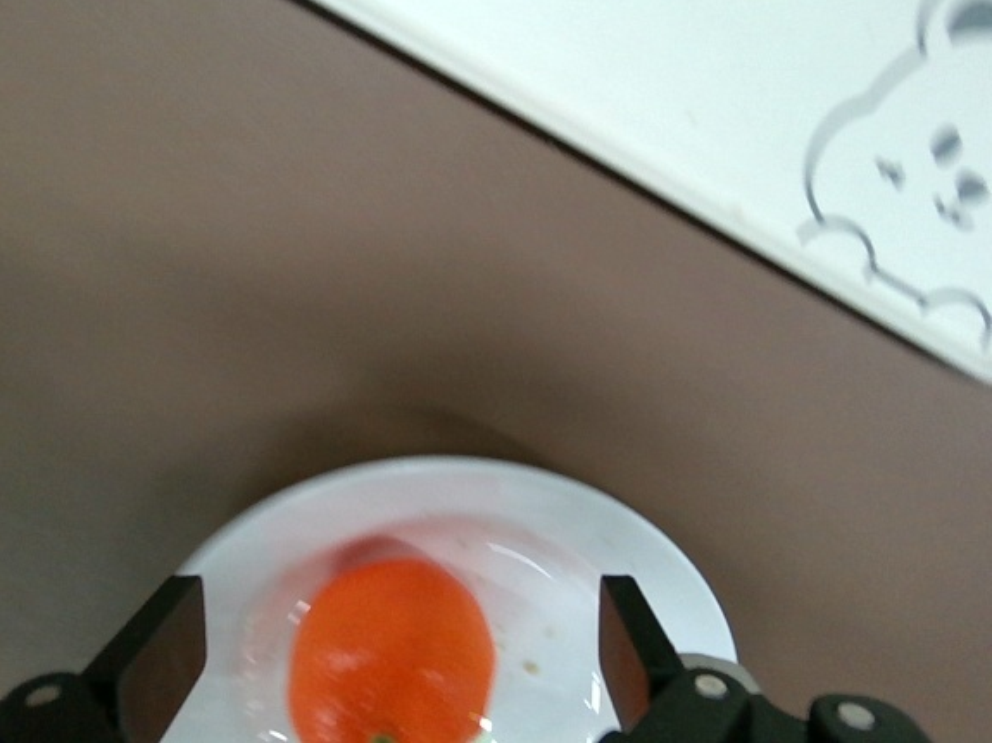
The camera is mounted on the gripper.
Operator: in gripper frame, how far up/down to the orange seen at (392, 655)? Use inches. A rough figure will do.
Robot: 2 in down.
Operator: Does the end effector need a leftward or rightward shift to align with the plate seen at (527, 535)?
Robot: Right.
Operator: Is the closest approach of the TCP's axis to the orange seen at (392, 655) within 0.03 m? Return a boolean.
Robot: False
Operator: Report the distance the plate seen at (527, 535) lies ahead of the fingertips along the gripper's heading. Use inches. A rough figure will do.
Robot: 3 in.
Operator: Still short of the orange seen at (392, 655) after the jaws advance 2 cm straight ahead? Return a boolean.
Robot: True
